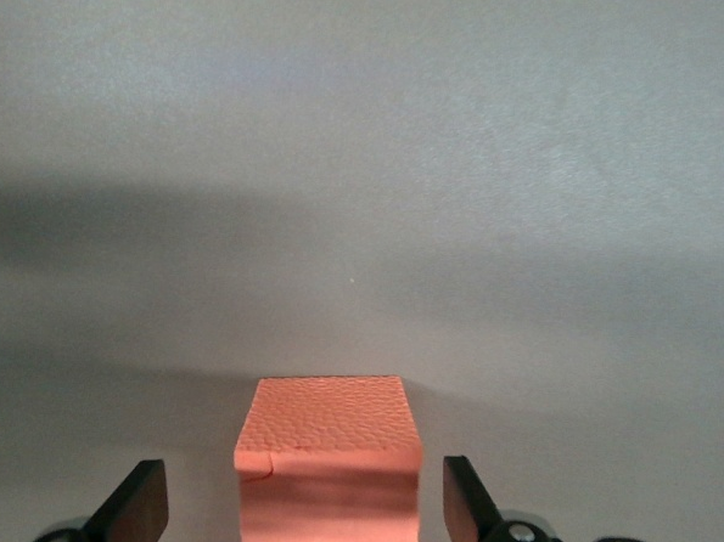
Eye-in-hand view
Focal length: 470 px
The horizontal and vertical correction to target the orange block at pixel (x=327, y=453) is 0.8 centimetres to the right and 1.3 centimetres up.
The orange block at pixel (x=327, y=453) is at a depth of 14.3 centimetres.
